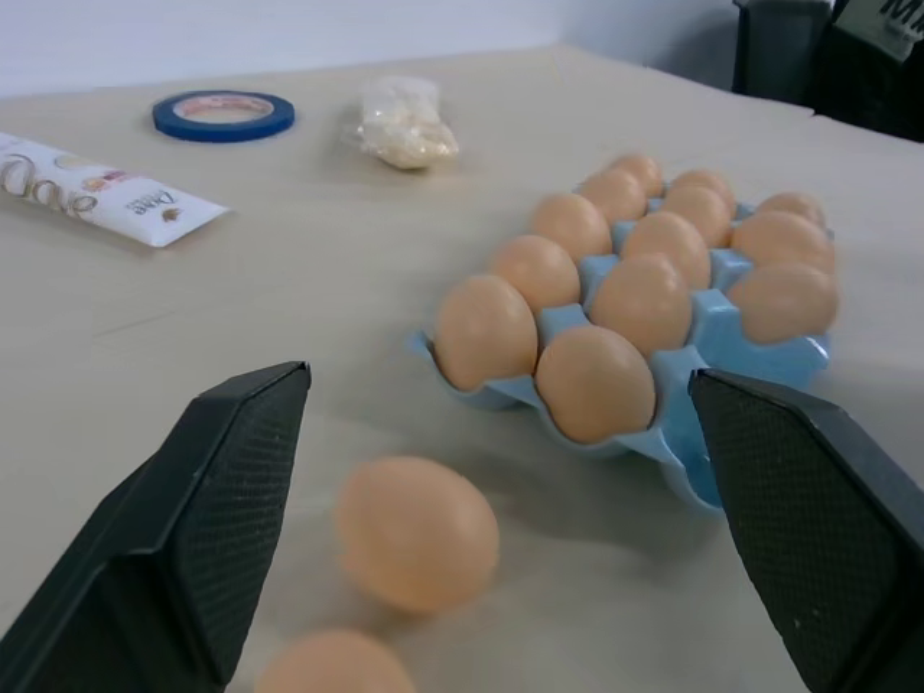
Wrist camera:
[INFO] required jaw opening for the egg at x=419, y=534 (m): 0.042
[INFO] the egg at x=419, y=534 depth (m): 0.143
